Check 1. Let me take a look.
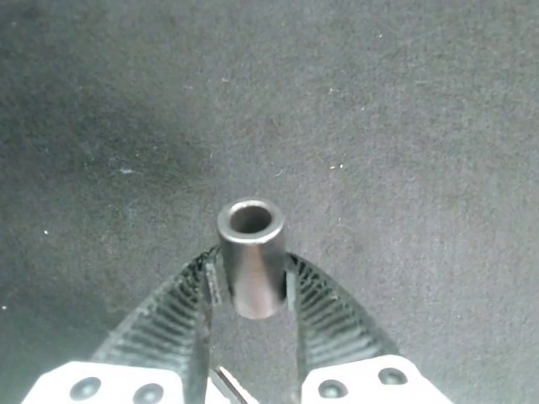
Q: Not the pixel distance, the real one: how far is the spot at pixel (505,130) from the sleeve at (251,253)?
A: Straight line: 15 cm.
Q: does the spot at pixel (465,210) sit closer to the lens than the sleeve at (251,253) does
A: No.
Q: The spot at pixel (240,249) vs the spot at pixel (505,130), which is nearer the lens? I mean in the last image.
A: The spot at pixel (240,249) is nearer.
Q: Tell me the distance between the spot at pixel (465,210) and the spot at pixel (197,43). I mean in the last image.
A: Approximately 15 cm.
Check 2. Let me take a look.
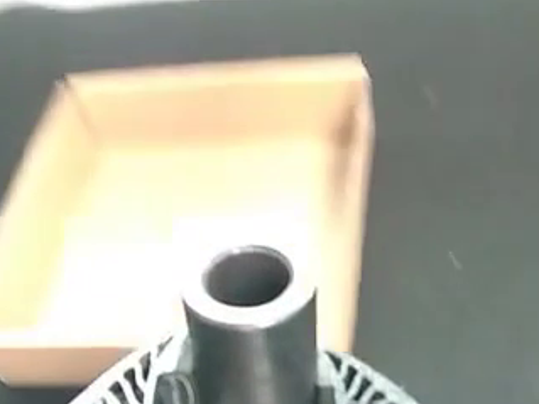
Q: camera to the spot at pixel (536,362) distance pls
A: It's about 30 cm away.
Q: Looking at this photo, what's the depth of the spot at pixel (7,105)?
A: 47 cm, roughly.
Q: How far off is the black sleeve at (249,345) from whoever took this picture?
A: Approximately 10 cm.
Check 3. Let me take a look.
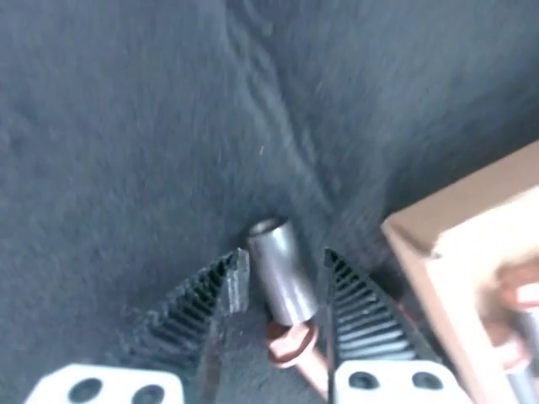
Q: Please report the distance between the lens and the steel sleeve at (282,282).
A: Close to 13 cm.
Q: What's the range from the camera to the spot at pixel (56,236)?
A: 14 cm from the camera.
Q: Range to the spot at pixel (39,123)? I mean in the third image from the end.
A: It's about 16 cm away.
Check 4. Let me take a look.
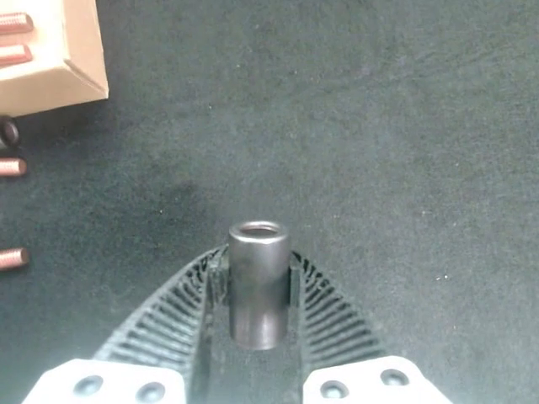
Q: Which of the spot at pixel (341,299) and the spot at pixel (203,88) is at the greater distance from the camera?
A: The more distant is the spot at pixel (203,88).
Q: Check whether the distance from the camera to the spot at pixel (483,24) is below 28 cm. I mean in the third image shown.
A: Yes.
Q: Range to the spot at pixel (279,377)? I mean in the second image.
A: Its depth is about 11 cm.
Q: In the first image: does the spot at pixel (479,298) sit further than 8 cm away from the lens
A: Yes.
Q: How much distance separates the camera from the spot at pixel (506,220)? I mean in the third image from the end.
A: Around 34 cm.
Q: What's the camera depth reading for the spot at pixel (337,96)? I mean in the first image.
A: Roughly 17 cm from the viewpoint.
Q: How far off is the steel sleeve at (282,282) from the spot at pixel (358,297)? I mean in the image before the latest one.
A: Around 3 cm, point to point.
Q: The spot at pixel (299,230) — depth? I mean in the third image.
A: About 14 cm from the camera.
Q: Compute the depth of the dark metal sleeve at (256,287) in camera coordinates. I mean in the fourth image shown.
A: Around 12 cm.
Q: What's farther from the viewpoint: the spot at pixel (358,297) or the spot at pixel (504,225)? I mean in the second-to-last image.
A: The spot at pixel (504,225), by depth.
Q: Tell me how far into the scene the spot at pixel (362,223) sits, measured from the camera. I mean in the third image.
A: 14 cm from the camera.
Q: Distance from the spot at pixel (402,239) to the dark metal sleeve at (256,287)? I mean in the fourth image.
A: The distance is about 11 cm.
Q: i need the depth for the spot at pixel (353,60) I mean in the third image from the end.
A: Maybe 43 cm.
